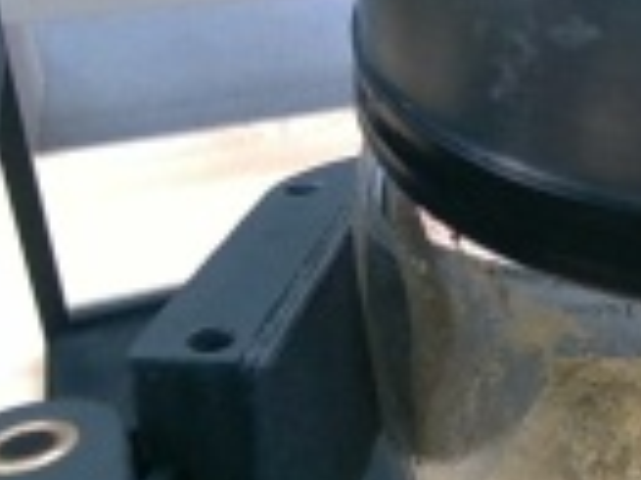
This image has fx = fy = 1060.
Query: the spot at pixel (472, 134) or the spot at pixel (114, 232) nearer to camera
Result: the spot at pixel (472, 134)
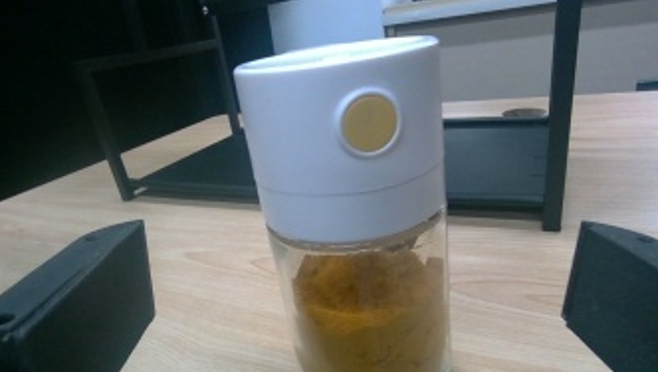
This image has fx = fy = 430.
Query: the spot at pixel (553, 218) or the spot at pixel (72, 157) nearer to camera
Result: the spot at pixel (553, 218)
